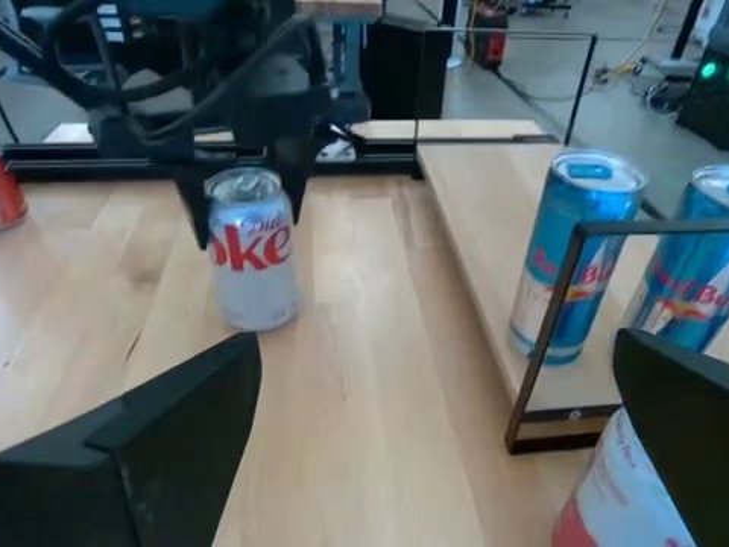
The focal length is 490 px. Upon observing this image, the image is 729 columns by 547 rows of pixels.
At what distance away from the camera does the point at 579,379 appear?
1.045ft

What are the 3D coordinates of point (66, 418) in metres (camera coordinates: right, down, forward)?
(-0.205, 0.100, 0.350)

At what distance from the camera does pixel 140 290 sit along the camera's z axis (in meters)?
0.46

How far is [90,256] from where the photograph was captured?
498 millimetres

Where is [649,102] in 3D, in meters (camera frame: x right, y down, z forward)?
(1.969, -1.182, 3.313)

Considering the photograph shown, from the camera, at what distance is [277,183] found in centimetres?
37.0

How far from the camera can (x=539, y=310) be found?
30.8 centimetres

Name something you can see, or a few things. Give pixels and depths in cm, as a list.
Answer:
- raised plank (473, 242): 44.9 cm
- silver Diet Coke can (252, 249): 36.3 cm

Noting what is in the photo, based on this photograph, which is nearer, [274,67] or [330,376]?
[274,67]

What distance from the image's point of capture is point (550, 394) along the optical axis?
31.0 cm

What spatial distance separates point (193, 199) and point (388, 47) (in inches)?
90.65

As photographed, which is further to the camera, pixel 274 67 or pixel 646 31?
pixel 646 31

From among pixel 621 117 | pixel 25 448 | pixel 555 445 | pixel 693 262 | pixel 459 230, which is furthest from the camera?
pixel 621 117

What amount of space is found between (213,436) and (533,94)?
143.16 inches

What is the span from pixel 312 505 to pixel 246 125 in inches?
8.95

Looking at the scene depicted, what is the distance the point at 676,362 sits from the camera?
8.5 centimetres

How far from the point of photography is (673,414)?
0.09 m

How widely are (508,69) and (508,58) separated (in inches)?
11.64
